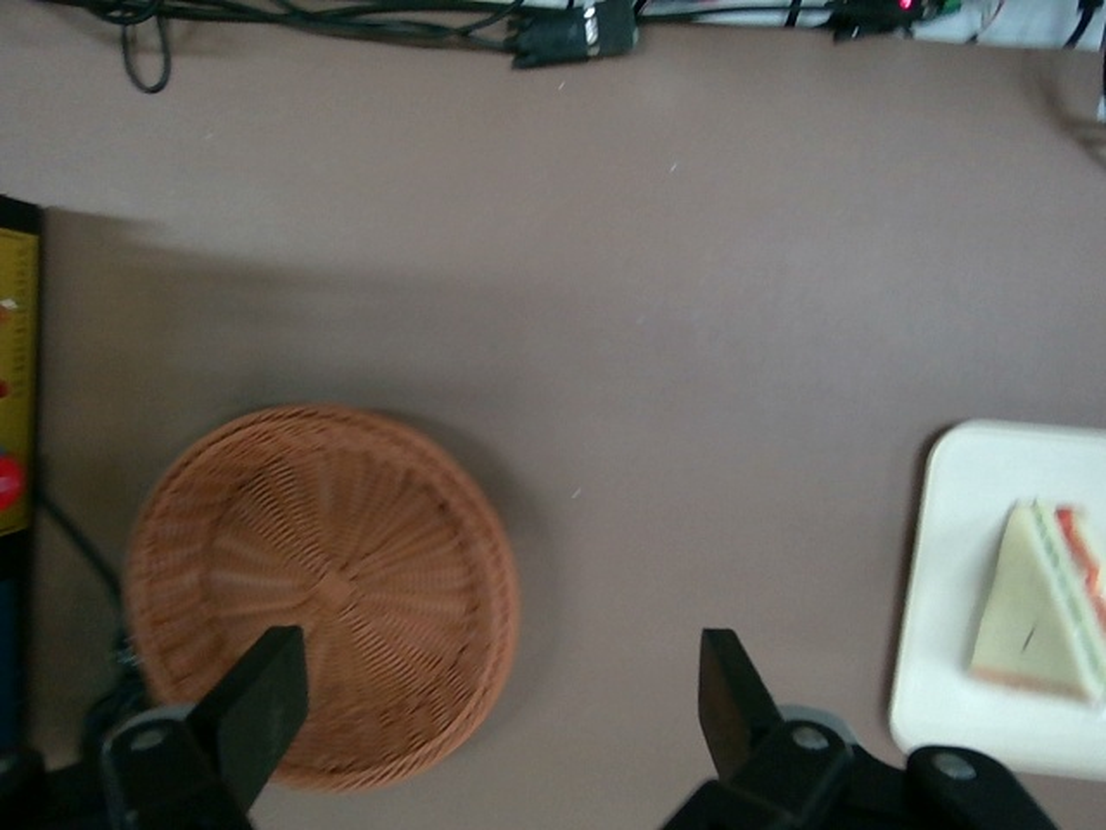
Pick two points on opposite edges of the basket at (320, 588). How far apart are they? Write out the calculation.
Real span: about 29.2 cm
Edge pixels: (161, 479), (492, 708)
Span in pixels = sqrt((492 - 161)^2 + (708 - 479)^2) = 402 px
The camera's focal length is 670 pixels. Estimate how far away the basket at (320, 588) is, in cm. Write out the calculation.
Depth = focal length * real span / span in pixels = 670 * 29.2 / 402 = 48.7 cm
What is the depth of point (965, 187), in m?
0.49
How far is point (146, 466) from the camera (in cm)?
53.9
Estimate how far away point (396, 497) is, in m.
0.52
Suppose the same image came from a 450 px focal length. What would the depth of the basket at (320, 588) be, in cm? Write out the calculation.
Depth = focal length * real span / span in pixels = 450 * 29.2 / 402 = 32.7 cm
